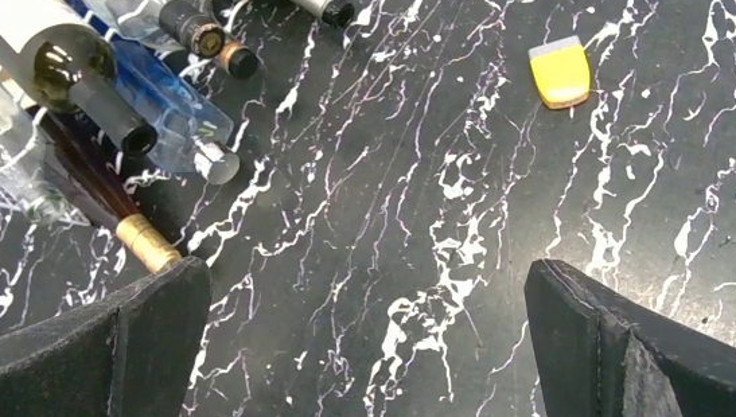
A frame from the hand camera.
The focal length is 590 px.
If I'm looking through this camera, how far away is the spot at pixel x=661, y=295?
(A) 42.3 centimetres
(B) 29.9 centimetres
(A)
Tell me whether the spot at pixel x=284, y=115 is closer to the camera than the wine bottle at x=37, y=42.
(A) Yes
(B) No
(B)
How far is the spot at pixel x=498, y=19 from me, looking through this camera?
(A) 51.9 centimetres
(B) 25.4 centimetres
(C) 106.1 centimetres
(A)
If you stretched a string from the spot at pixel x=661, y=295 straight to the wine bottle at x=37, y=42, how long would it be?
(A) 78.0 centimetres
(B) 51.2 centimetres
(B)
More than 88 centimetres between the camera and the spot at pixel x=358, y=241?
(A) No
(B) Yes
(A)
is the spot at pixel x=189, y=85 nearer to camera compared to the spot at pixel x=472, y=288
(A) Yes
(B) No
(B)
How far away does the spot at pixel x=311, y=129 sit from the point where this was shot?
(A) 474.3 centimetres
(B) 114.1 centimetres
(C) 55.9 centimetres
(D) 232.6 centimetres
(C)
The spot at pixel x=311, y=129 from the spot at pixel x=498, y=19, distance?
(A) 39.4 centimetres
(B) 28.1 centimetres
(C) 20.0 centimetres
(C)
